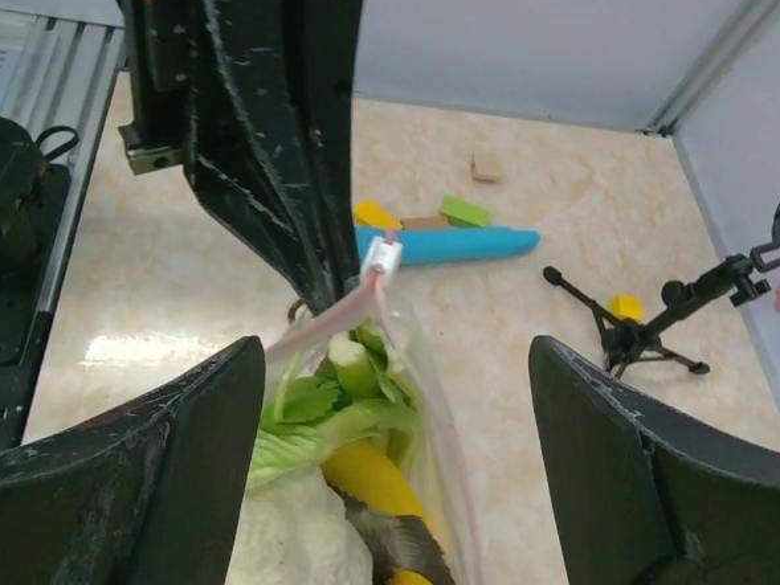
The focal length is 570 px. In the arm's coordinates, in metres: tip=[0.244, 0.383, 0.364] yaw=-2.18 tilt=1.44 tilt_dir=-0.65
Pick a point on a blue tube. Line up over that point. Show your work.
Blue tube: pixel (452, 244)
Where the gripper would land: (352, 422)
Gap right in the image ≈ 0.135 m
Gap up in the image ≈ 0.268 m
Image right, in the arm's axes = (cos(yaw), sin(yaw)) = (cos(-2.18), sin(-2.18)) = (-0.572, -0.820)
Image up, in the arm's axes = (-sin(yaw), cos(yaw)) = (0.820, -0.572)
Move = gap right · image right + gap up · image up = 0.135 · (-0.572, -0.820) + 0.268 · (0.820, -0.572) = (0.143, -0.264) m
Target = tip + move = (0.244, 0.383) + (0.143, -0.264) = (0.387, 0.119) m
Length of the move = √(0.143² + (-0.264)²) = 0.300 m
Lined up to begin with (within 0.02 m)? 0.300 ≥ 0.02, so no
